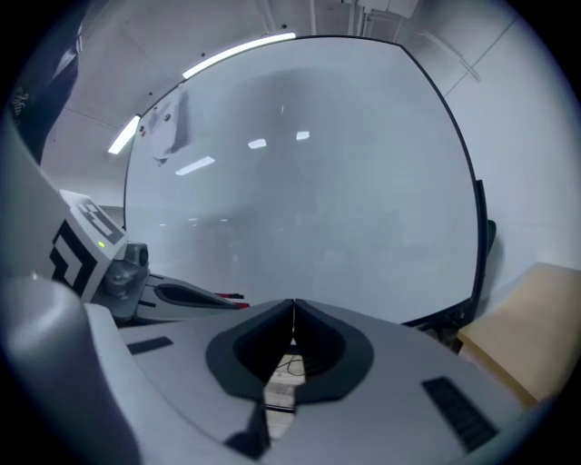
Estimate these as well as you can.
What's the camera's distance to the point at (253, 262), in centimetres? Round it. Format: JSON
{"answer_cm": 27}
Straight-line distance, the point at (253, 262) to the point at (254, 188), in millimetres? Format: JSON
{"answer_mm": 152}
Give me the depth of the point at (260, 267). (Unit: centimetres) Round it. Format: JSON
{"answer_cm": 27}
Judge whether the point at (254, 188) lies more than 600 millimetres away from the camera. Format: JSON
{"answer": false}
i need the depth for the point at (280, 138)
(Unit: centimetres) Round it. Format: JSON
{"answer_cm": 25}
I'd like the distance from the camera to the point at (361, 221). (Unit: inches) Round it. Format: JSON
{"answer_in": 9}
